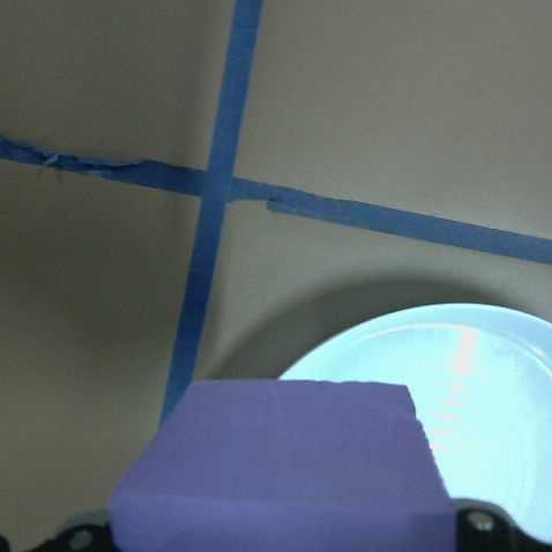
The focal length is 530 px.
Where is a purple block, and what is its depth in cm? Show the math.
Location: (259, 465)
Opposite edges: (133, 465), (434, 465)
Size in pixels = 434 - 133 = 301 px
Physical size ≈ 6.5 cm
Distance from the camera = focal length * physical size / size in pixels = 530 * 6.5 / 301 = 11.4 cm
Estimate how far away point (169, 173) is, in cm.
20.2
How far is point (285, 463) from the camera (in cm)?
11.6
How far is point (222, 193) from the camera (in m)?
0.206
